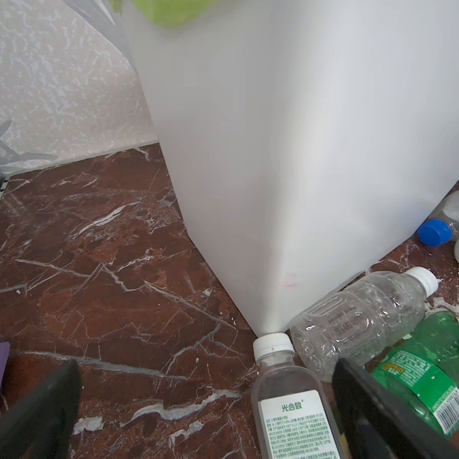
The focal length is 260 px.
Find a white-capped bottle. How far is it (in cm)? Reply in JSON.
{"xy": [293, 418], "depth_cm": 21.9}
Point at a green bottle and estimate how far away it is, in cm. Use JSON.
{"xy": [446, 364], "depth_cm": 21.4}
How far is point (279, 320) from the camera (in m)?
0.251
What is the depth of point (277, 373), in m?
0.240
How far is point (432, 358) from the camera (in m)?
0.218
